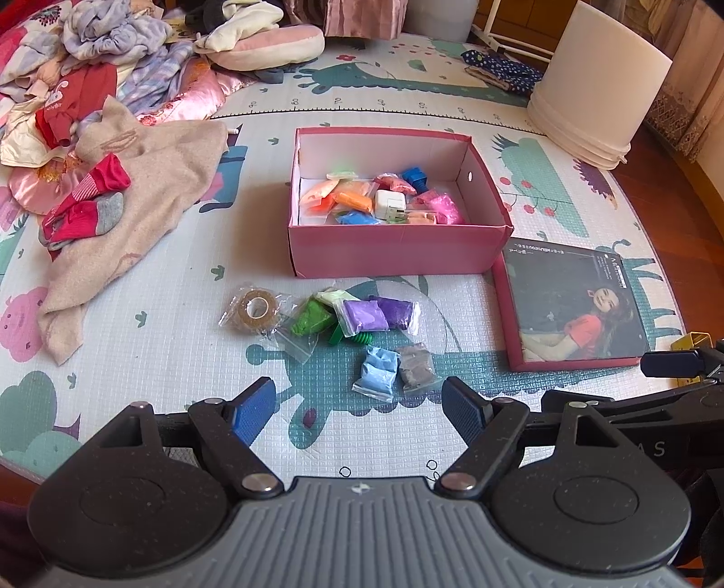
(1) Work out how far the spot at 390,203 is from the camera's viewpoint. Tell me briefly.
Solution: Around 18.5 inches.
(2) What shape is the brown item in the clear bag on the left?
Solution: A ring, like a roll of tape
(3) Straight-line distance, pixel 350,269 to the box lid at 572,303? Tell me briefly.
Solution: approx 13.1 inches
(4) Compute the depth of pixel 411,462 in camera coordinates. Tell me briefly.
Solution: I'd estimate 14.0 inches.
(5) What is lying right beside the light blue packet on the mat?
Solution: A grey packet is lying right beside it.
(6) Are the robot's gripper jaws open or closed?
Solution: The gripper jaws are open, with a wide gap between them.
